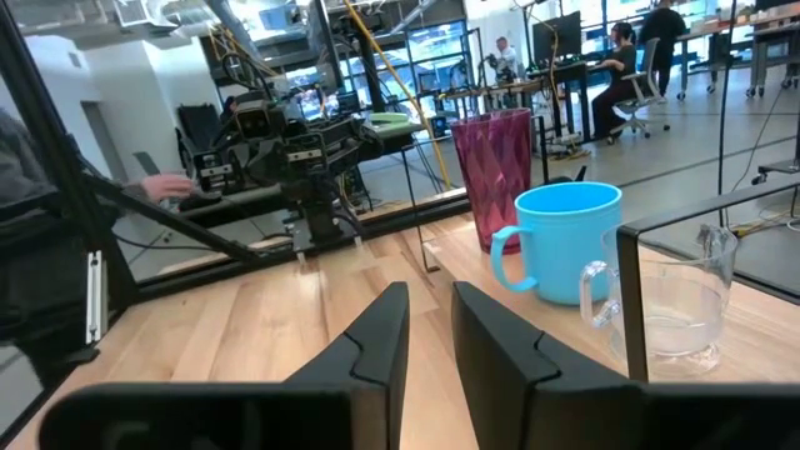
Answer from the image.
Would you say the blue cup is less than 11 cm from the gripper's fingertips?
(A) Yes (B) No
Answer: (B) No
